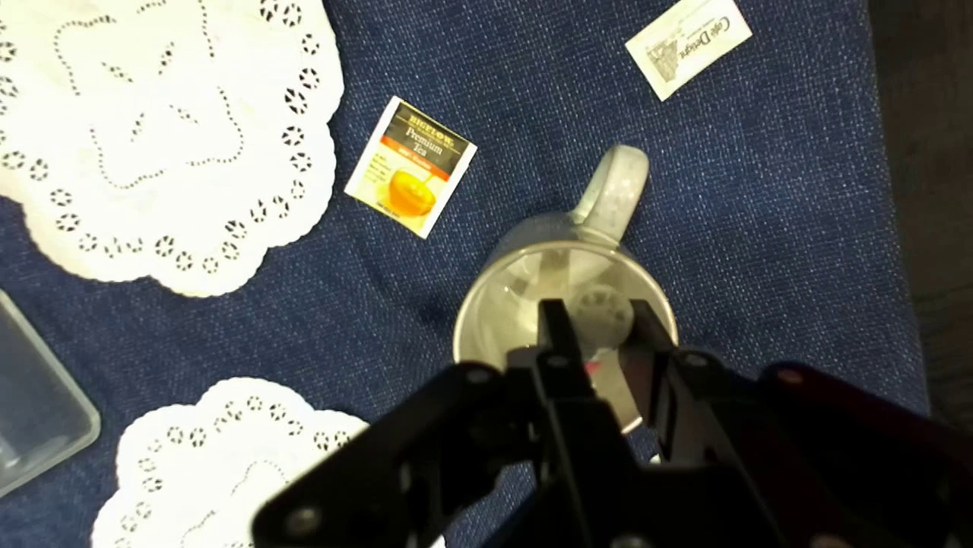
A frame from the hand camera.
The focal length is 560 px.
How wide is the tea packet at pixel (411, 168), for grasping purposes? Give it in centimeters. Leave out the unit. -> 5.7
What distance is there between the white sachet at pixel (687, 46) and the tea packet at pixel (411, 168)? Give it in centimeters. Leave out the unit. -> 16.7
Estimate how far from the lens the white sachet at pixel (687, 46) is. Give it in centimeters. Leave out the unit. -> 30.3
